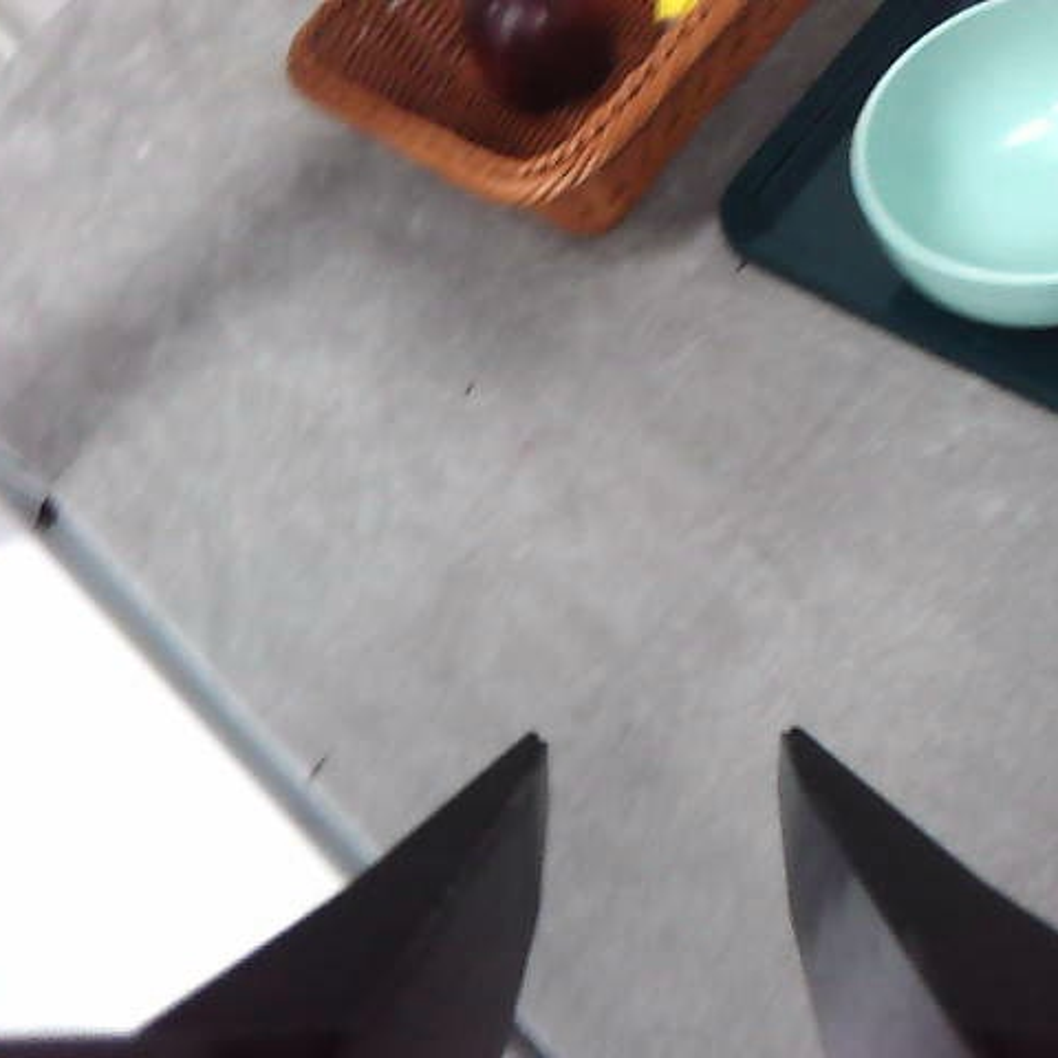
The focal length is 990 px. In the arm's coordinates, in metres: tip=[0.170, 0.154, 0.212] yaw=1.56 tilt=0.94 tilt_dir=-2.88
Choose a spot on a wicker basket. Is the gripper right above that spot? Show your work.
Wicker basket: pixel (384, 65)
Going straight down, the gripper lands at: (892, 949)
Offset right in the image ≈ -0.185 m
Offset up in the image ≈ 0.386 m
Image right, in the arm's axes = (cos(yaw), sin(yaw)) = (cos(1.56), sin(1.56)) = (0.011, 1.000)
Image up, in the arm's axes = (-sin(yaw), cos(yaw)) = (-1.000, 0.011)
Move = offset right · image right + offset up · image up = -0.185 · (0.011, 1.000) + 0.386 · (-1.000, 0.011) = (-0.388, -0.181) m
Goal = tip + move = (0.170, 0.154) + (-0.388, -0.181) = (-0.218, -0.027) m
Distance to move = √((-0.388)² + (-0.181)²) = 0.428 m
Lined up (within 0.02 m)? 0.428 ≥ 0.02, so no
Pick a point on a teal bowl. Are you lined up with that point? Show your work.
Teal bowl: pixel (1054, 153)
Going straight down, the gripper lands at: (892, 949)
Offset right in the image ≈ 0.090 m
Offset up in the image ≈ 0.260 m
Image right, in the arm's axes = (cos(yaw), sin(yaw)) = (cos(1.56), sin(1.56)) = (0.011, 1.000)
Image up, in the arm's axes = (-sin(yaw), cos(yaw)) = (-1.000, 0.011)
Move = offset right · image right + offset up · image up = 0.090 · (0.011, 1.000) + 0.260 · (-1.000, 0.011) = (-0.259, 0.093) m
Goal = tip + move = (0.170, 0.154) + (-0.259, 0.093) = (-0.089, 0.247) m
Distance to move = √((-0.259)² + 0.093²) = 0.275 m
Lined up (within 0.02 m)? 0.275 ≥ 0.02, so no
